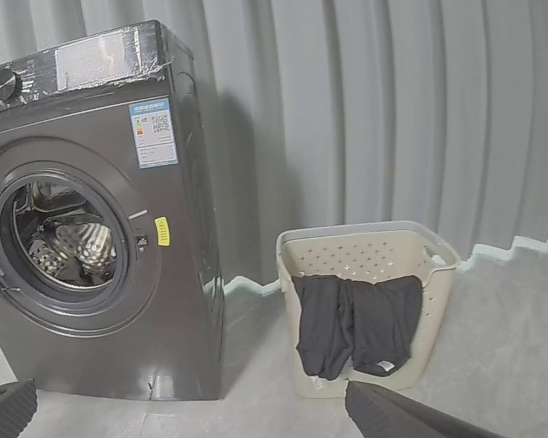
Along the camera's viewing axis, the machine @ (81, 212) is 837 mm out.
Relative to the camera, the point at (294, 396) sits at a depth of 790 mm.
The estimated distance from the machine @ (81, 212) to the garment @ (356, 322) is 765 mm.
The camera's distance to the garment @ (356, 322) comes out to 638 mm.
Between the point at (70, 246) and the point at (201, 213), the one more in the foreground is the point at (201, 213).
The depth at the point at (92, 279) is 725 mm.
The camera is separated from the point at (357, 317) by 638 mm.
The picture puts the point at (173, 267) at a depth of 606 mm.
